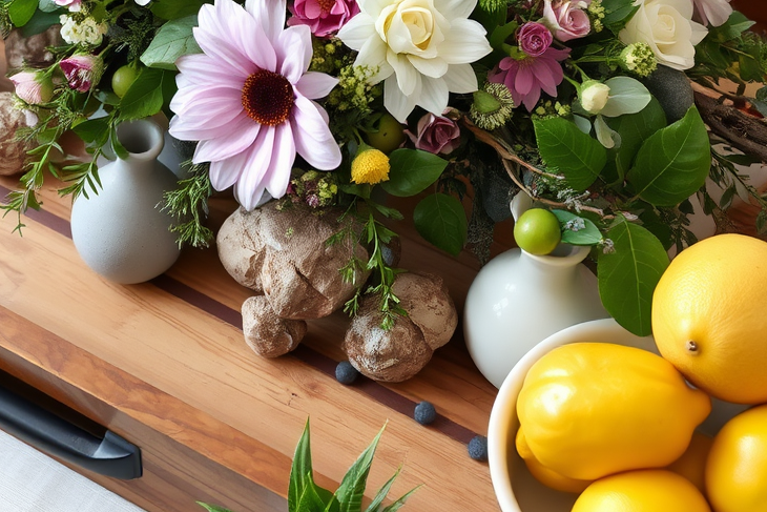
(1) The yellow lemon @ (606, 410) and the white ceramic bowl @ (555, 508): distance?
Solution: about 11 cm
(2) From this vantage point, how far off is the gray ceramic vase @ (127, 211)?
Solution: about 118 cm
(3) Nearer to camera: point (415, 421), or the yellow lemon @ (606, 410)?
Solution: the yellow lemon @ (606, 410)
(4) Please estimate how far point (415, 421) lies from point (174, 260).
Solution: about 18 cm
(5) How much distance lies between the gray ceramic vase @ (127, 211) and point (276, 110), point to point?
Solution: about 15 cm
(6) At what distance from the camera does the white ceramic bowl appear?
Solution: about 109 cm
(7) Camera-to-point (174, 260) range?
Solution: about 122 cm
